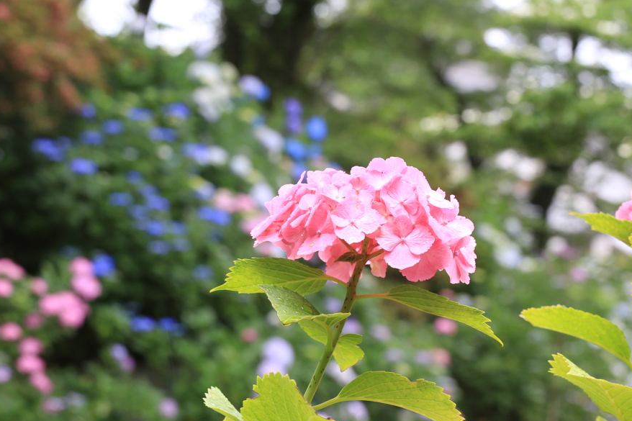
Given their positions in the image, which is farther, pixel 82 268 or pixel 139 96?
pixel 139 96

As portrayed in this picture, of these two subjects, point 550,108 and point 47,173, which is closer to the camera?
point 47,173

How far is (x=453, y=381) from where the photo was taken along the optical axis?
131 inches

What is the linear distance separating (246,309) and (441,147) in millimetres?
6030

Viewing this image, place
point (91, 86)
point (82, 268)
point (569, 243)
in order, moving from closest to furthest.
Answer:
1. point (82, 268)
2. point (91, 86)
3. point (569, 243)

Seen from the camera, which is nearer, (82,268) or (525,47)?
(82,268)

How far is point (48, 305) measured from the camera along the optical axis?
241 cm

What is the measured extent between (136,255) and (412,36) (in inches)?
189

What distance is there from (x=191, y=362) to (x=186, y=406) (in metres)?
0.18

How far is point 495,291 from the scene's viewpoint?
13.5 feet

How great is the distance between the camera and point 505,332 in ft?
11.7

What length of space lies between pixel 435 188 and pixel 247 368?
2.13 m

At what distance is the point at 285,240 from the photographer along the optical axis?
1.62ft

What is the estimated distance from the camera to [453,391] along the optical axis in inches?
107

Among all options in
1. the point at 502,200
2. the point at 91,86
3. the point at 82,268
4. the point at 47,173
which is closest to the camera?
the point at 82,268

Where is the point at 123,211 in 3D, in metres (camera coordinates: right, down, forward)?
(-0.97, 0.01, 3.00)

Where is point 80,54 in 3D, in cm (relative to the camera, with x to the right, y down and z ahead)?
(-132, -87, 336)

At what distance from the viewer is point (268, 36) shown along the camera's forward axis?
5084mm

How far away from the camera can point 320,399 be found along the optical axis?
241 centimetres

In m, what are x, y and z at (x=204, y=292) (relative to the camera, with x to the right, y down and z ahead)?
(-0.53, 0.39, 2.84)

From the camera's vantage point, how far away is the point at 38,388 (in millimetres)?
2314

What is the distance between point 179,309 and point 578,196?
661 centimetres

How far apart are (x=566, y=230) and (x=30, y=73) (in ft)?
21.7
